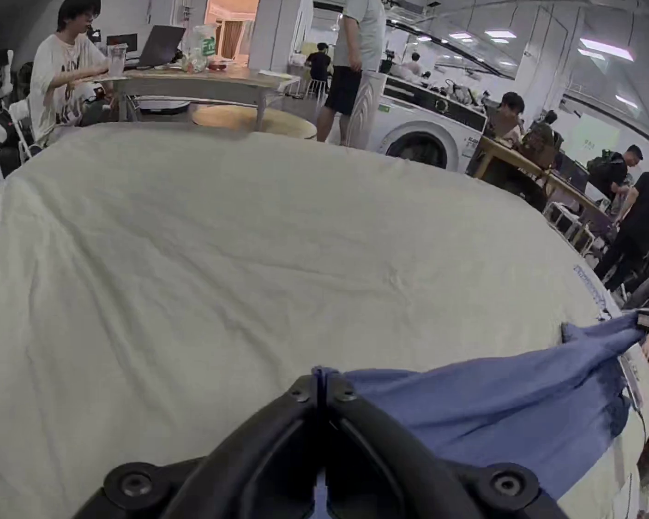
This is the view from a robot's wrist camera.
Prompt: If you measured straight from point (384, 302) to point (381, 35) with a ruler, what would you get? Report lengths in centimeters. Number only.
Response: 202.6

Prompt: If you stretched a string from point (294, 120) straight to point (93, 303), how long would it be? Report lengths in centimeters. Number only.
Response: 171.2

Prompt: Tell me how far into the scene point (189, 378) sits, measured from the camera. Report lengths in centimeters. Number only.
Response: 20.3

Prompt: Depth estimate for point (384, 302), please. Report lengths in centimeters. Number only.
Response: 33.4

